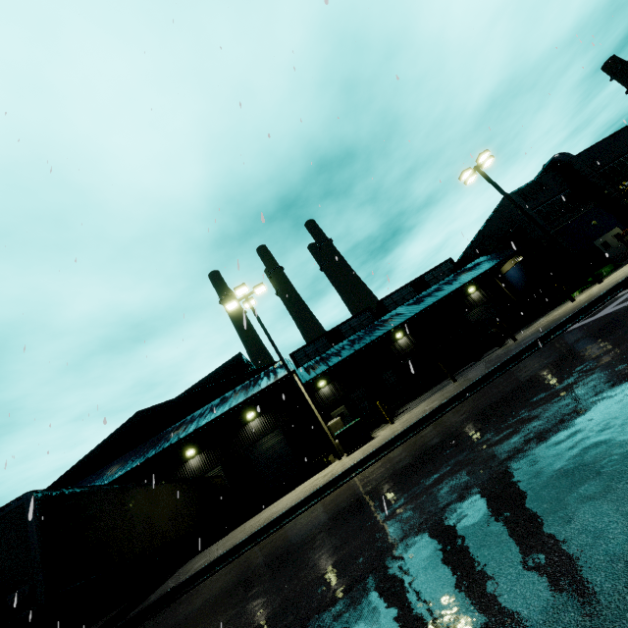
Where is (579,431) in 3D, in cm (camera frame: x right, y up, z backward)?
(299, -132, -354)

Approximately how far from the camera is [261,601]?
471 centimetres

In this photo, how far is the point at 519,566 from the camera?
2.22 metres

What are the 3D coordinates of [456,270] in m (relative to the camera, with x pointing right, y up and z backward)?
(17.24, 5.27, -37.91)

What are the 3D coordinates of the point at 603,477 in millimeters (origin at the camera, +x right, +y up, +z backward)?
(2357, -1328, -2553)

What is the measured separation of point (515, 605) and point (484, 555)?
654 millimetres

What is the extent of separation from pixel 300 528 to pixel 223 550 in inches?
170

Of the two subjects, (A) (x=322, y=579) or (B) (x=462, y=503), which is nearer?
(B) (x=462, y=503)

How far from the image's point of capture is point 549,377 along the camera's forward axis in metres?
6.51

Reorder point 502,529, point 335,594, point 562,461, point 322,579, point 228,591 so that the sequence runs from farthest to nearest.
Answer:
point 228,591 → point 322,579 → point 335,594 → point 562,461 → point 502,529

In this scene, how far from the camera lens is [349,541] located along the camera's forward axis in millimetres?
4770

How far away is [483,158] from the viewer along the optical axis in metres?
19.3

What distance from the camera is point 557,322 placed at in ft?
40.3

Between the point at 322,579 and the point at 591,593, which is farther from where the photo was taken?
the point at 322,579

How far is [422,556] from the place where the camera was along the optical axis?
3.11 metres

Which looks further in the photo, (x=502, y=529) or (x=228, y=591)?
(x=228, y=591)

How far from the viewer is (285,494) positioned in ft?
72.7

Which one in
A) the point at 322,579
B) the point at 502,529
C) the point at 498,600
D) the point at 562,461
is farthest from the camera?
the point at 322,579

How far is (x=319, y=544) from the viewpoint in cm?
557

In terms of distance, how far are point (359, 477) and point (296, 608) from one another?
228 inches

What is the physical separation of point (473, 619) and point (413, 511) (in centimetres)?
242

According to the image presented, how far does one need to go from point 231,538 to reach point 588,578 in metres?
13.4

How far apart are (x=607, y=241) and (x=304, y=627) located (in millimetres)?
35693
